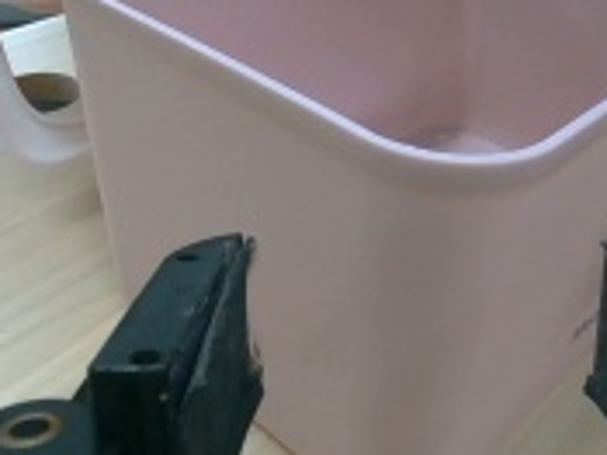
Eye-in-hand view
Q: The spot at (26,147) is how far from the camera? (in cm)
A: 31.4
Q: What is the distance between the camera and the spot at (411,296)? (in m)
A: 0.157
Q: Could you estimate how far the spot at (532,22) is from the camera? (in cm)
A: 33.9
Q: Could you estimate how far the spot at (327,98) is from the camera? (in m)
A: 0.327
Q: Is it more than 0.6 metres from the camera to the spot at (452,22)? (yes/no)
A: no
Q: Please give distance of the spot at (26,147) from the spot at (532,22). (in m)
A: 0.227
